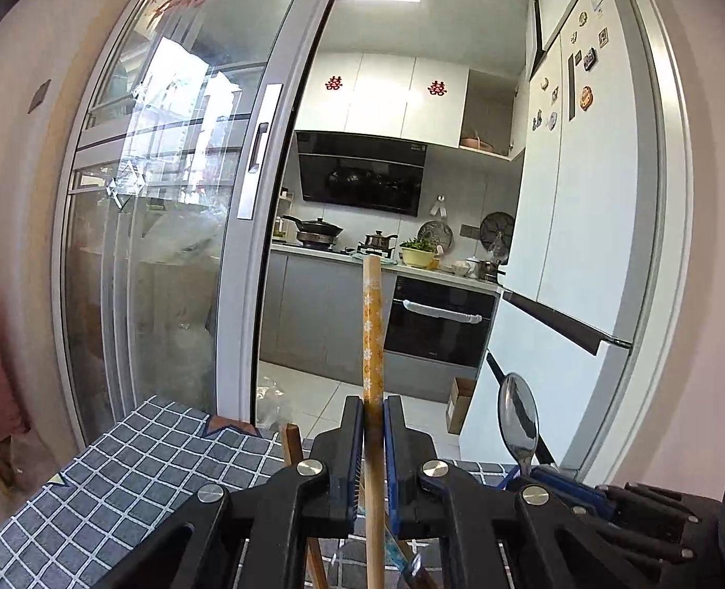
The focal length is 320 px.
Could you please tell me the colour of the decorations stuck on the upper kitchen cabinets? The decorations on the upper cabinets are red.
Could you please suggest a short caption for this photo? Gripper with a wooden stick facing a kitchen
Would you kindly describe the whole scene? A black gripper reaches over a table with a checkered covering, with a patterned wooden stick between its jaws and a metal spoon standing nearby. Beyond an open sliding glass door is a kitchen with pale cabinets, a range hood, pots on the stove and an oven. A tall fridge with magnets on its door stands on the right.
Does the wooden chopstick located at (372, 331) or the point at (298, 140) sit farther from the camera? The point at (298, 140).
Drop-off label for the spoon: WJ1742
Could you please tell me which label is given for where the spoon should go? The spoon should go to the spot labelled WJ1742.
